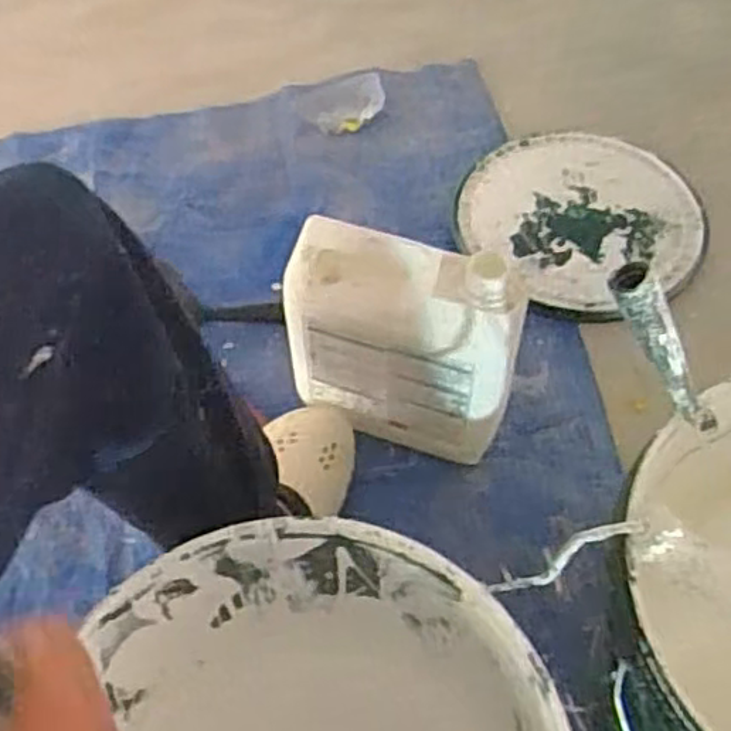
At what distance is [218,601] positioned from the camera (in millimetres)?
605

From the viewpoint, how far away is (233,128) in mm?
1209

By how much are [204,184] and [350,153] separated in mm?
198

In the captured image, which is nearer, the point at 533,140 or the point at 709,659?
the point at 709,659

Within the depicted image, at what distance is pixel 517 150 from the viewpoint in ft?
3.871

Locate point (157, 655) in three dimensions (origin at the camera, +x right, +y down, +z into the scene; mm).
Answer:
(-144, 201, 617)

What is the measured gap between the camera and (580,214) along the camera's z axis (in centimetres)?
110.0

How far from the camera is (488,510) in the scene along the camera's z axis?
0.891 m

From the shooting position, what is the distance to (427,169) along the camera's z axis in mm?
1160

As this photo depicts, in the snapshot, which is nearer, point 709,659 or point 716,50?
point 709,659

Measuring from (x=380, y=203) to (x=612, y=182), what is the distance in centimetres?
29.8

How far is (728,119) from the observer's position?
1248 millimetres

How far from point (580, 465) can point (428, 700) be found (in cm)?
32.0

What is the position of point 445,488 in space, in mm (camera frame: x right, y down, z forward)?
(82, 125, 912)

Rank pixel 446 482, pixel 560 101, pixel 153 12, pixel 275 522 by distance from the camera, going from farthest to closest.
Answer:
pixel 153 12 → pixel 560 101 → pixel 446 482 → pixel 275 522

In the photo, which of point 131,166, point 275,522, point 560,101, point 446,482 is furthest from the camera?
point 560,101

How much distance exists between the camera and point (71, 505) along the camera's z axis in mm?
857

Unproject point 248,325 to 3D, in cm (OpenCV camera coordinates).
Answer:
(-13.3, -4.6, 100.5)

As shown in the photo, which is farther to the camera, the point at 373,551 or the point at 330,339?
the point at 330,339

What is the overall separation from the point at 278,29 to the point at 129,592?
41.38 inches

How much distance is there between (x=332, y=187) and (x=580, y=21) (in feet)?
1.613

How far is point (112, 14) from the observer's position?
1.400m

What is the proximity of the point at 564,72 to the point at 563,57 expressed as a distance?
28 mm
